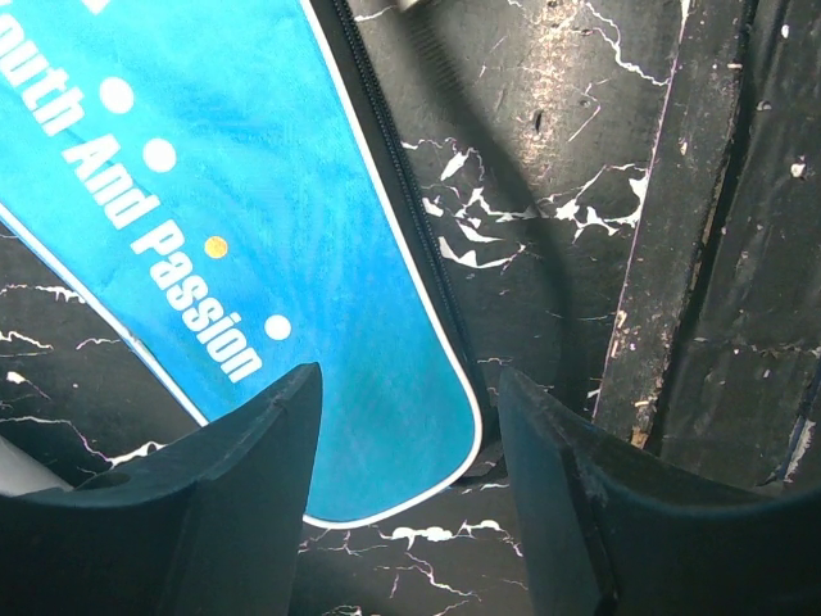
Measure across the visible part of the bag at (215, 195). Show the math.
True span ≈ 14.2 cm
Edges: (98, 311), (364, 49)
Span in pixels = √((364 - 98)² + (311 - 49)²) = 373 px
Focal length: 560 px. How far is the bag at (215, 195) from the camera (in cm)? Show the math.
Distance from the camera = focal length × true span / span in pixels = 560 × 14.2 / 373 = 21.3 cm
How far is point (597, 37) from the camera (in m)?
0.204
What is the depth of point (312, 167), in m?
0.203
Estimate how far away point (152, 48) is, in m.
0.190
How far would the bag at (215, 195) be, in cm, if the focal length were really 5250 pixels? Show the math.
Distance from the camera = focal length × true span / span in pixels = 5250 × 14.2 / 373 = 199.9 cm
